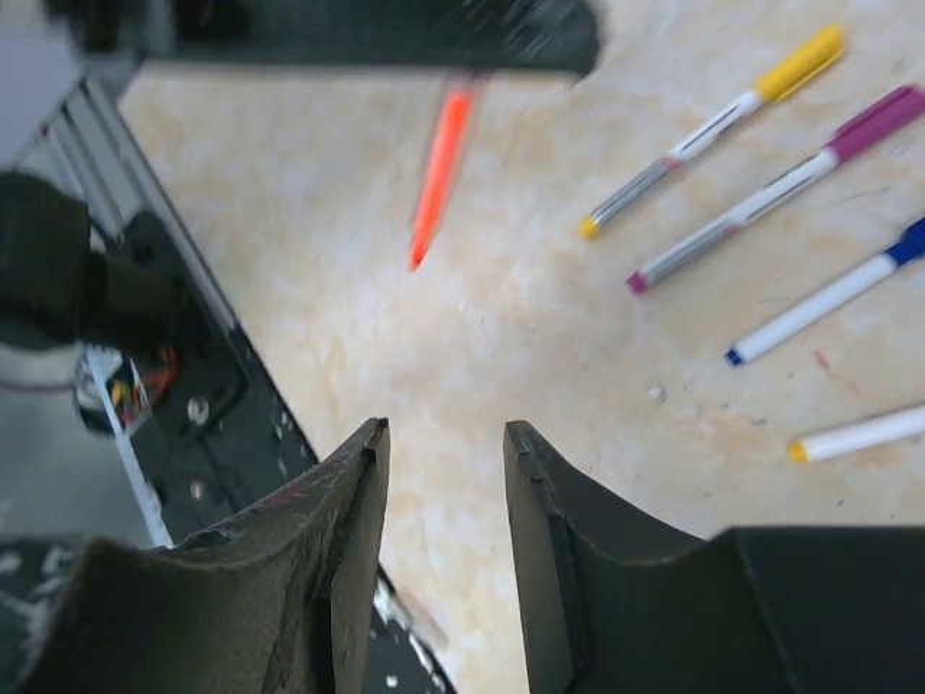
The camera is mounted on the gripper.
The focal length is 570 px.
The approach-axis offset between the TCP and the magenta-capped pen at [901, 107] is 14.3 cm.
Measured left/right from the fingertips, the blue pen at [906, 249] sits 17.9 cm to the right.
For the fingertips to be even with the orange pen at [454, 116], the arm must advance 4.0 cm.
Depth-wise, along the approach, the part-hidden yellow pen at [820, 51] lies in front of the fingers by 18.2 cm.
To bring the tool in line with the part-hidden yellow pen at [820, 51], nudge it right.
From the hand's current position, the magenta-capped pen at [901, 107] is to the right.
Measured sideways from the fingers, the position of the orange pen at [454, 116] is 0.2 cm to the right.
For the fingertips to be even with the blue pen at [906, 249], the arm must advance 9.1 cm.
